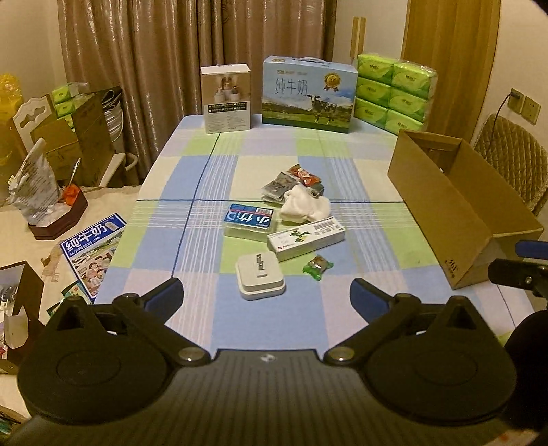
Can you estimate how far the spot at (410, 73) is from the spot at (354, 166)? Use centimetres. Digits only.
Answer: 38.4
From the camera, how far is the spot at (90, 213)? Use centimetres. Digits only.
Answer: 87.3
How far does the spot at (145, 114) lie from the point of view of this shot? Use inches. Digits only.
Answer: 60.2
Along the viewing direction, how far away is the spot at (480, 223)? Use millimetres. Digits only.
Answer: 283
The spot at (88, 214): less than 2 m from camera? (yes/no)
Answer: Yes
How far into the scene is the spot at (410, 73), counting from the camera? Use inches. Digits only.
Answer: 24.0
